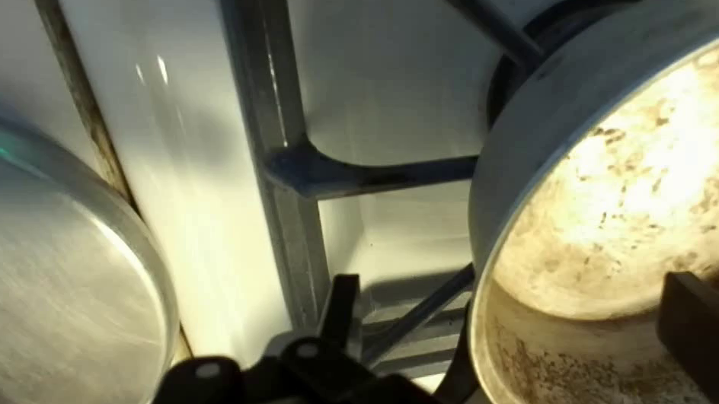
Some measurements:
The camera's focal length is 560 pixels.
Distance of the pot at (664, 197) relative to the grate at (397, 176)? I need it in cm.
10.0 cm.
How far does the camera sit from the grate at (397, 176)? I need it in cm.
18.9 cm.
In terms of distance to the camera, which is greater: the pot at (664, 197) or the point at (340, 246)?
The point at (340, 246).
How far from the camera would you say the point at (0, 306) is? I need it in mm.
184 mm.
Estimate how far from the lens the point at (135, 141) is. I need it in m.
0.193 m.
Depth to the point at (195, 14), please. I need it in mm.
175 mm.
